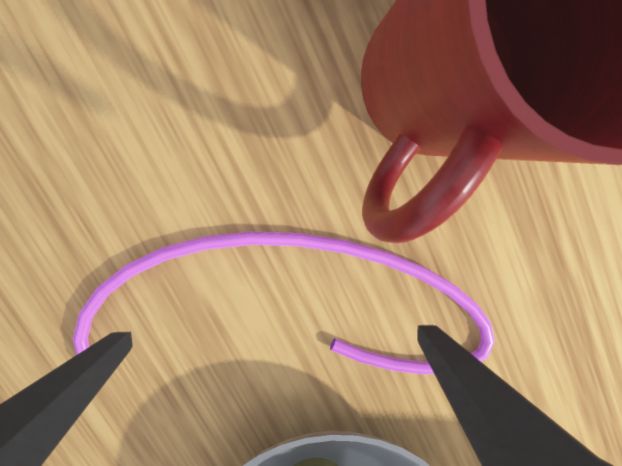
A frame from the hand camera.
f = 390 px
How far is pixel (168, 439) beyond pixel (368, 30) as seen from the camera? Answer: 1.5 inches
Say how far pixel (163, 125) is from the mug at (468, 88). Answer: 5.4 inches
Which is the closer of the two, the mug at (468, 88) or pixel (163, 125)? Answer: the mug at (468, 88)
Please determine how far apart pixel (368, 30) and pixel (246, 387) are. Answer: 7.2 inches
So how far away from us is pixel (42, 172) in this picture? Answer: 7.0 inches
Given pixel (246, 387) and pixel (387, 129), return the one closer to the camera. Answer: pixel (387, 129)
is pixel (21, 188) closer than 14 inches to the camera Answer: yes
